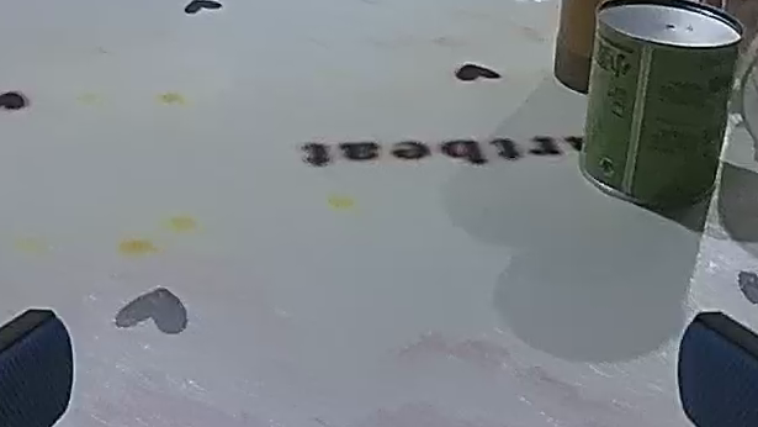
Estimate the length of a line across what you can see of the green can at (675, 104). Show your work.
Real span ≈ 6.8 cm
Edges: (589, 90), (728, 113)
Span in the image = √((728 - 589)² + (113 - 90)²) = 141 px
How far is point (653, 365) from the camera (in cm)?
32.0
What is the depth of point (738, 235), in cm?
40.3
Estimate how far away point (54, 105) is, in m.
0.515
